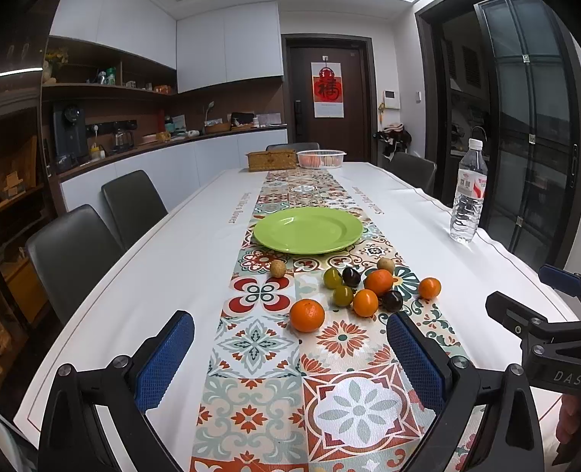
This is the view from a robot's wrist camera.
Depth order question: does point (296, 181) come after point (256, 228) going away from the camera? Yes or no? Yes
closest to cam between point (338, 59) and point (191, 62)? Point (191, 62)
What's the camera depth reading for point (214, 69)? 65.8 inches
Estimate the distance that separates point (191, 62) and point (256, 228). 85.2 inches
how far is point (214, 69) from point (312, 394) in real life 92.9 inches
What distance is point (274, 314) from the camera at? 11.2 inches
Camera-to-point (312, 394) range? 7.1 inches
